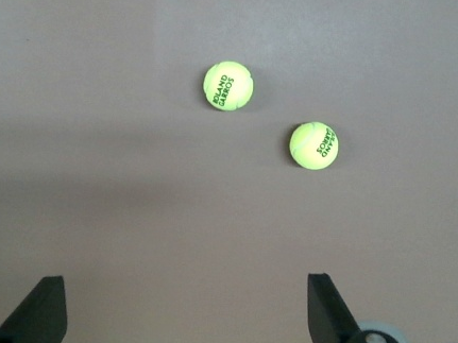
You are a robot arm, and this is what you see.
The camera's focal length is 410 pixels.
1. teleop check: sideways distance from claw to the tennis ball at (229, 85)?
34 mm right
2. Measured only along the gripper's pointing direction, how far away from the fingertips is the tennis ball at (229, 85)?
approximately 393 mm
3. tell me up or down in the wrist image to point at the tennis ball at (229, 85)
up
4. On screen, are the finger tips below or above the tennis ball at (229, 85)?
below
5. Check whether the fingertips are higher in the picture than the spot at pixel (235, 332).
yes
